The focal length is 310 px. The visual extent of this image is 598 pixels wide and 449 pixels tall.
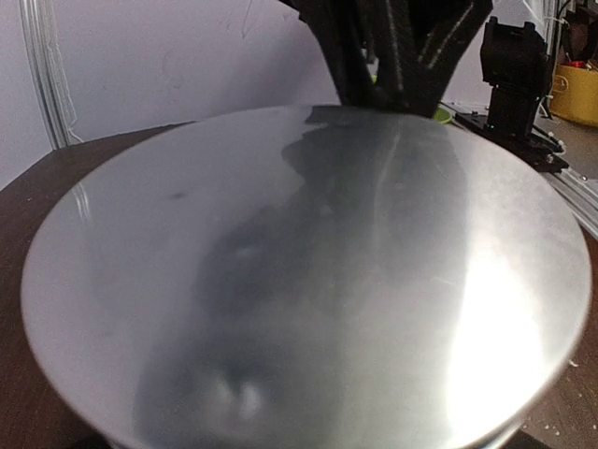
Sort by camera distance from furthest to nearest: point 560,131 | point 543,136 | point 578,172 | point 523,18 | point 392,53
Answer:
point 560,131 → point 543,136 → point 578,172 → point 523,18 → point 392,53

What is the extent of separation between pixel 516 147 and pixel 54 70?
0.785m

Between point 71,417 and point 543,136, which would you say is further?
point 543,136

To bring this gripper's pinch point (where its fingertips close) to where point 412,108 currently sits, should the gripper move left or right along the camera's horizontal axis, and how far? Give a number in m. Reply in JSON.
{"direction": "right", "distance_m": 0.025}

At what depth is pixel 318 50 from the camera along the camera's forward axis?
47.8 cm

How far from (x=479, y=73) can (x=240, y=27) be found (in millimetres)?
463

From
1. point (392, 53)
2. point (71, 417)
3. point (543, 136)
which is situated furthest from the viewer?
point (543, 136)

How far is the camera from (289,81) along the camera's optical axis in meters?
0.504

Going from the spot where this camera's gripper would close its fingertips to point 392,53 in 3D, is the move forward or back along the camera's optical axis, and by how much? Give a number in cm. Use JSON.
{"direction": "back", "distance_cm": 2.6}

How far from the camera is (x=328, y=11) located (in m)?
0.082

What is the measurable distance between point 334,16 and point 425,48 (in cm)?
3.1

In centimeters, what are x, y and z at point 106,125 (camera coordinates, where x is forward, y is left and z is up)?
(51.0, 39.4, 21.3)

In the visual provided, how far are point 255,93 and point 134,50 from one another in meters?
0.243

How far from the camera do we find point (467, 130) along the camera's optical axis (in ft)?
1.316

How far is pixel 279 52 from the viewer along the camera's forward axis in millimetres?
474

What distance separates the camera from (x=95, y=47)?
0.419 meters

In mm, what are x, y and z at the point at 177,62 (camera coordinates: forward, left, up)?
(465, 226, 301)

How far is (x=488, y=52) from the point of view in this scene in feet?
0.953

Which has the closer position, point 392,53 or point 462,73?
point 392,53

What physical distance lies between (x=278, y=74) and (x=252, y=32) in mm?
89

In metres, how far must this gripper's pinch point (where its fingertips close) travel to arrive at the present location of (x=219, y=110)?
0.535

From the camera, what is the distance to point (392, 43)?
0.067m

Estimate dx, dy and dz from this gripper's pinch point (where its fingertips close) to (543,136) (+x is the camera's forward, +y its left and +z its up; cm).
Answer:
(27.7, -35.9, 20.1)

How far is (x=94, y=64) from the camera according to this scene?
0.437 m

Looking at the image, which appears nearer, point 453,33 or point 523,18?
point 453,33

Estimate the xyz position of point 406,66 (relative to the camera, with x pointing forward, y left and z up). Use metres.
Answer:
(0.069, -0.025, 0.042)

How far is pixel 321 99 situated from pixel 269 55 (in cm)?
12.2
